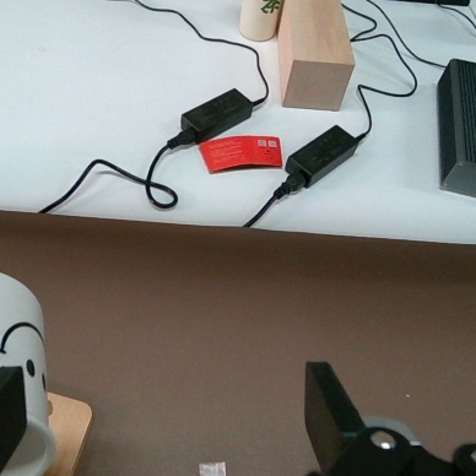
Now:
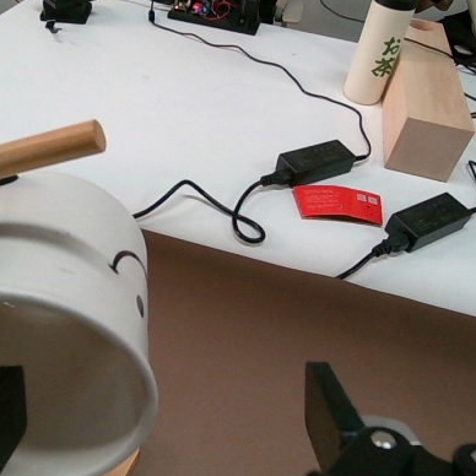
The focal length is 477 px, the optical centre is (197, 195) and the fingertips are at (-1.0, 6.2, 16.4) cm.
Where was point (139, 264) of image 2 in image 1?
[29, 329]
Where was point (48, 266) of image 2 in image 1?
out of view
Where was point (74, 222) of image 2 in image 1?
out of view
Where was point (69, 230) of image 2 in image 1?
out of view
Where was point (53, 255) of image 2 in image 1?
out of view
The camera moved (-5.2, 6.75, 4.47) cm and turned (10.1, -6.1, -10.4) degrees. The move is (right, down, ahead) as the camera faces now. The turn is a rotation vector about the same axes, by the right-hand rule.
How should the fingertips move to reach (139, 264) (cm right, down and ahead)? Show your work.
In image 1: (29, 329)
Lens distortion: small
With the camera's turn undone = (29, 329) rotated by (-10.1, 6.1, 10.4) degrees = (46, 389)
Shift in y = 389 - 264 = 125 px
Pixels from centre = 389 - 195 = 194 px
Depth = (focal length · move down - pixels from centre · move ahead) / shift = (477 · 6.75 - 194 · 4.47) / 125 = (3219.75 - 867.18) / 125 = 2352.57 / 125 = 18.8 cm
Right of the camera = (x - centre x) · depth / focal length = (139 - 197) · 18.8 / 477 = -2.3 cm
Down from the camera = (y - centre y) · depth / focal length = (264 - 195) · 18.8 / 477 = 2.7 cm
From the fingertips = (right, down, depth) - fingertips = (-2.3, 2.7, 18.8) - (-1.0, 6.2, 16.4) = (-1.3, -3.5, 2.4) cm
If I closed now, would that point be between the fingertips? no
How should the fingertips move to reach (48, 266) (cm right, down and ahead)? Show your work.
In image 1: out of view, so can't triangulate
Depth ≈ 14.5 cm
Right of the camera = (x - centre x) · depth / focal length = (48 - 197) · 14.5 / 477 = -4.5 cm
Down from the camera = (y - centre y) · depth / focal length = (266 - 195) · 14.5 / 477 = 2.2 cm
From the fingertips = (right, down, depth) - fingertips = (-4.5, 2.2, 14.5) - (-1.0, 6.2, 16.4) = (-3.5, -4.0, -1.9) cm
If I closed now, would that point be between the fingertips? no
